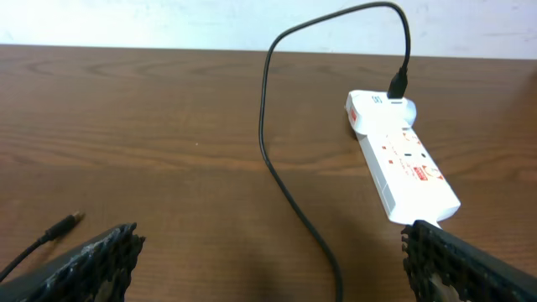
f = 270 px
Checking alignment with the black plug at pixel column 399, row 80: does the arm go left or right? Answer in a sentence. With respect to the fingers, the black plug at pixel column 399, row 80 is located on the right.
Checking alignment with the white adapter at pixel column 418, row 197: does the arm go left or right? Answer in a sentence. With respect to the fingers, the white adapter at pixel column 418, row 197 is located on the right.
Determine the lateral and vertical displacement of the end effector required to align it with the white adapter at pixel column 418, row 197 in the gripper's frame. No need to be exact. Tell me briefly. Go 13 cm to the right and 6 cm down.
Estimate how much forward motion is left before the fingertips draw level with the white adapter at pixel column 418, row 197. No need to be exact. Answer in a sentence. For the fingertips to be even with the white adapter at pixel column 418, row 197, the arm must advance 13 cm.
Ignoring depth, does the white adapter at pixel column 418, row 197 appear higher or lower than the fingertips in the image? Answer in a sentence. The white adapter at pixel column 418, row 197 is higher in the image.
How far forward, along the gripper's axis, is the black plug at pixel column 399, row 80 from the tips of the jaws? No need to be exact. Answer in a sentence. The forward distance from the fingertips along the approach axis to the black plug at pixel column 399, row 80 is 23 cm.
